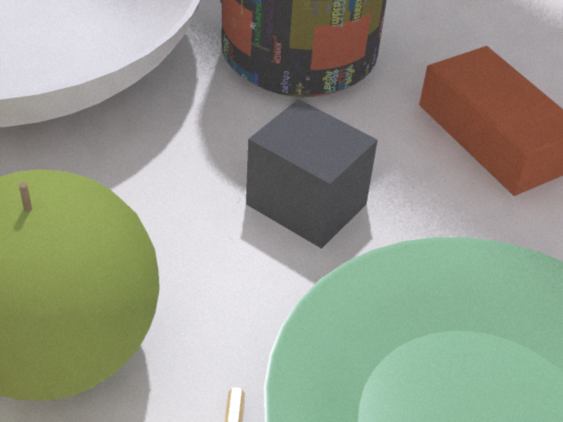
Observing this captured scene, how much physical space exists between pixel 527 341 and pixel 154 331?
0.14 meters

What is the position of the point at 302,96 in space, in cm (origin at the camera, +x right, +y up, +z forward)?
(1.0, 5.5, 44.1)

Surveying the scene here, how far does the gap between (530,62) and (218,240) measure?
0.662 feet

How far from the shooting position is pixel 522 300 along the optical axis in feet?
1.14

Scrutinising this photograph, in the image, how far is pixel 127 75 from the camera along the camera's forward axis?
0.38m

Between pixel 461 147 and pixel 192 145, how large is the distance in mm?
123

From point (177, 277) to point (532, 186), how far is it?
0.16 meters

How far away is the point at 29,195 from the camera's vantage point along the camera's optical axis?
28.0 cm

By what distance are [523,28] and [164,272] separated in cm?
25.1

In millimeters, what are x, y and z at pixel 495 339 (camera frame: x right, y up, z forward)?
(79, -48, 344)

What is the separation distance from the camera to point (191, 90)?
0.44 meters

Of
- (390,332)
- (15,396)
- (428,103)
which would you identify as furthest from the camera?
(428,103)

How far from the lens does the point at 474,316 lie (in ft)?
1.14

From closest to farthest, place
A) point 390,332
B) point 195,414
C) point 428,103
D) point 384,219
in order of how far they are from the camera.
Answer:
point 195,414
point 390,332
point 384,219
point 428,103

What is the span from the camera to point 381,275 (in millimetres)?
346

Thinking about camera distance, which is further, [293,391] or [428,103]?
[428,103]

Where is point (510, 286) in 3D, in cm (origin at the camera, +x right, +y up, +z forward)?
(8.6, -2.8, 35.0)

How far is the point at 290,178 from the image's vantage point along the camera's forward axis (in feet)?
1.19

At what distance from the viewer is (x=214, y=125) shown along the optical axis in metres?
0.43

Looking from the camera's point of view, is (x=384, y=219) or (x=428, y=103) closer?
(x=384, y=219)

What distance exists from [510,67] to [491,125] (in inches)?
1.69

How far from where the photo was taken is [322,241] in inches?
14.68
